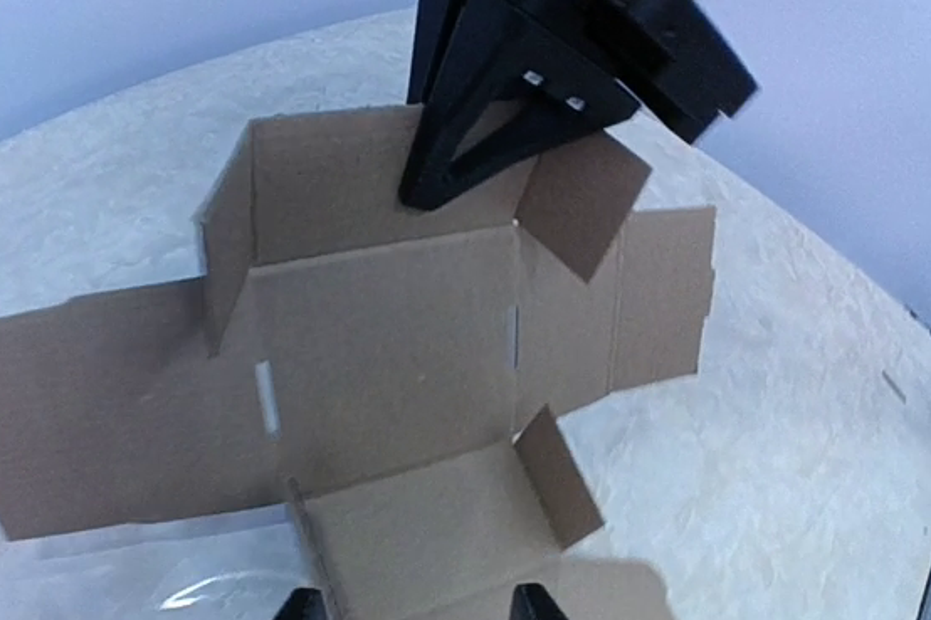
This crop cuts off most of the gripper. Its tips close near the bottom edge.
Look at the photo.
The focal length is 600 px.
Input: What direction, left or right, puts the gripper in line with the cardboard at (358, 357)?
Output: Left, no doubt.
Input: Suppose you drive the end effector forward by 30 centimetres. Would you still come up short of the cardboard at (358, 357)?
Output: no
